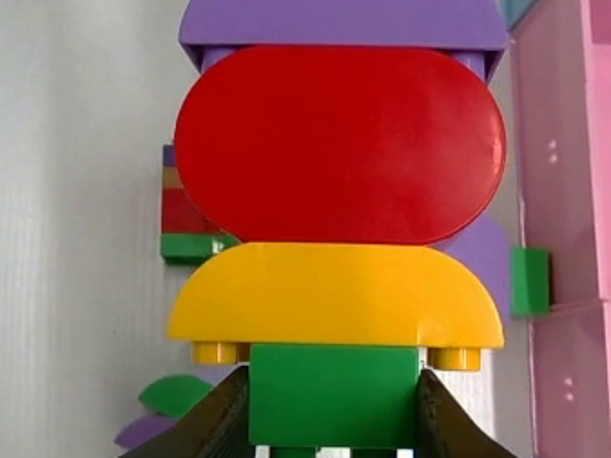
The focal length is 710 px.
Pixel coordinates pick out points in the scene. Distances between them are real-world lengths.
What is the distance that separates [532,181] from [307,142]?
0.245m

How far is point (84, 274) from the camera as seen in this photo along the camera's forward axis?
330 millimetres

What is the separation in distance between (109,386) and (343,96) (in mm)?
229

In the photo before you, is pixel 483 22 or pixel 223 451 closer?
pixel 223 451

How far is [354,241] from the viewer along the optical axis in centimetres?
13.2

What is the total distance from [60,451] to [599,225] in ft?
0.825

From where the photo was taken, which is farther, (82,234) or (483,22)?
(82,234)

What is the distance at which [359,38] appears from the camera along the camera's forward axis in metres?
0.138

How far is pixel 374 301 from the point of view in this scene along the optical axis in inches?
5.12

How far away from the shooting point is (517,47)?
37.2cm

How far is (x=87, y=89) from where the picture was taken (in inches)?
13.70

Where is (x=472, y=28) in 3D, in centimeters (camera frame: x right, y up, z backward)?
(3.2, 3.8, -13.7)

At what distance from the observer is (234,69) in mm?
139

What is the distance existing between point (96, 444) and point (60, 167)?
5.00 inches

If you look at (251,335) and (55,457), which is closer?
(251,335)

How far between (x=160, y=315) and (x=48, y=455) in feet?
0.255

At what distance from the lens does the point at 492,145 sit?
132 mm

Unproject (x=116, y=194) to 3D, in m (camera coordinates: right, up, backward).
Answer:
(-0.086, 0.015, -0.339)

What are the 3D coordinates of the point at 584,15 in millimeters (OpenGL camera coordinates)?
(119, 91, -304)

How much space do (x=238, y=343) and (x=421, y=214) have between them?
0.042 meters

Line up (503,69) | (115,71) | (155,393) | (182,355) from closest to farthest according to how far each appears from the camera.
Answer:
1. (155,393)
2. (182,355)
3. (115,71)
4. (503,69)

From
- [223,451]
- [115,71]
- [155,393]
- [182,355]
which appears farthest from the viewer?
[115,71]

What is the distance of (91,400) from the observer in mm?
319
